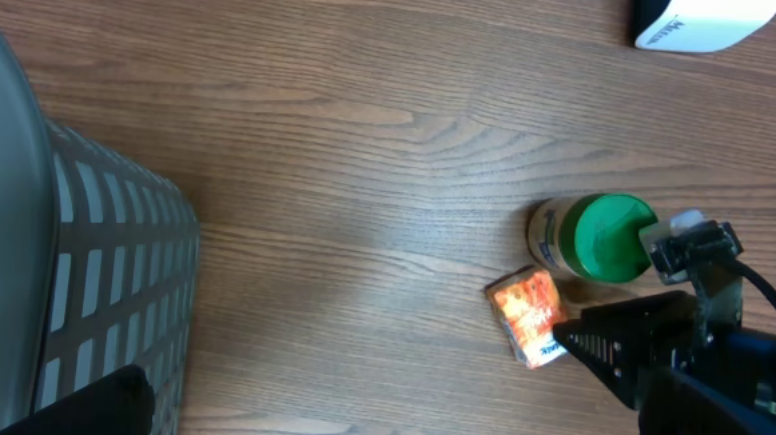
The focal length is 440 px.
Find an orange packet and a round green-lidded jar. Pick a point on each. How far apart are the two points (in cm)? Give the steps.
Orange packet: at (524, 298), depth ≈ 36.5 cm
Round green-lidded jar: at (583, 227), depth ≈ 30.8 cm
Gap in the image plane ≈ 6.2 cm
Depth gap = 36.5 - 30.8 = 5.7 cm
Total distance = sqrt(gap in the image plane^2 + depth gap^2) = sqrt(6.2^2 + 5.7^2) = 8.4 cm
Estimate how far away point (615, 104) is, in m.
0.39
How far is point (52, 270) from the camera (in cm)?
11.3
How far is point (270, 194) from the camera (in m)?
0.38
